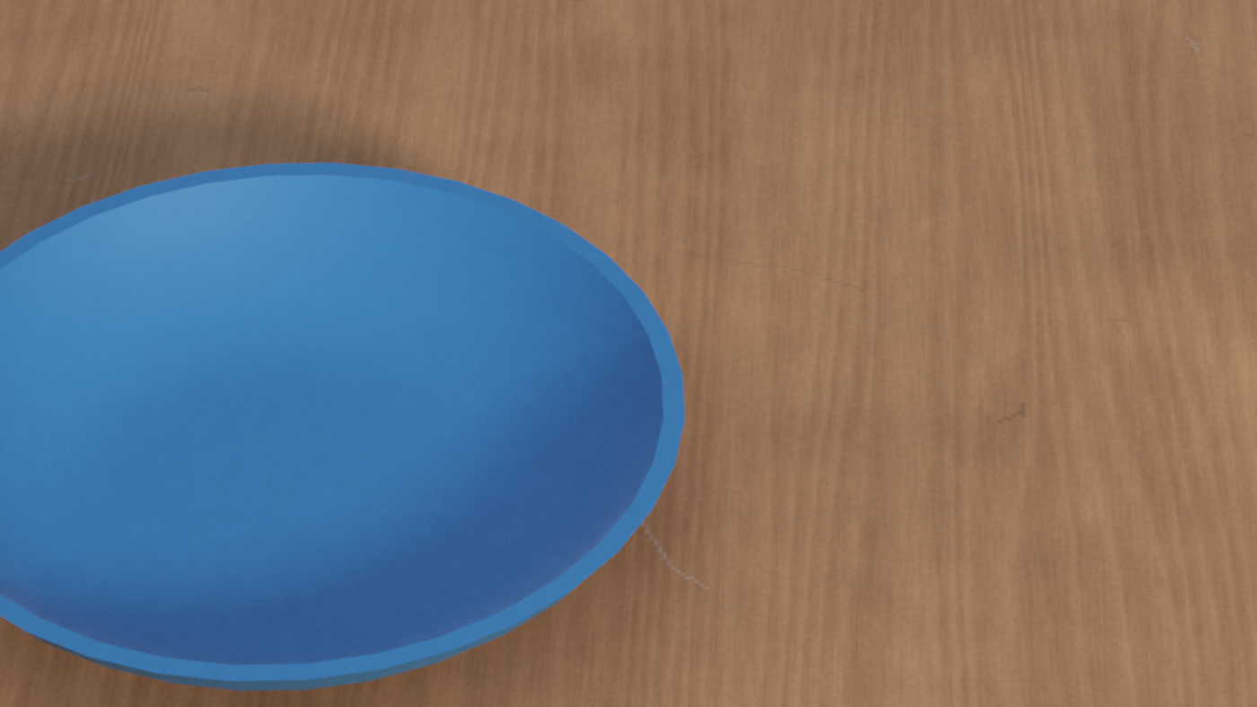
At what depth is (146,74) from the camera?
2.190ft

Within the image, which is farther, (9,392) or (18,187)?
(18,187)

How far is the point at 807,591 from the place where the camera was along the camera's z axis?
0.572 metres

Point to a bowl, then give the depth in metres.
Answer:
(316, 423), 0.594 metres

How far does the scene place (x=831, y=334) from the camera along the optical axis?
61.6 centimetres

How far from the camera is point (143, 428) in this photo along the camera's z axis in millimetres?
593

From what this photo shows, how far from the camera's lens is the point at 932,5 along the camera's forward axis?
682mm

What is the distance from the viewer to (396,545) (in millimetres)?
574

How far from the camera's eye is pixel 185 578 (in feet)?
1.865

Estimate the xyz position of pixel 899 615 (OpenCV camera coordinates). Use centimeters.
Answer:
(3.8, 3.6, 56.8)

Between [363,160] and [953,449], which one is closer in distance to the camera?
[953,449]

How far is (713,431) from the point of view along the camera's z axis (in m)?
0.599

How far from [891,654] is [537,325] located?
76mm

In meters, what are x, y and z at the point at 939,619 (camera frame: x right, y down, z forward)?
(0.043, 0.037, 0.568)

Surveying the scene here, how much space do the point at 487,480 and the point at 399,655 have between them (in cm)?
5.7

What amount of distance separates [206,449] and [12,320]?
0.113ft

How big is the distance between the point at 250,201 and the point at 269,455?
4.4 cm

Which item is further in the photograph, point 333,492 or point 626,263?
point 626,263
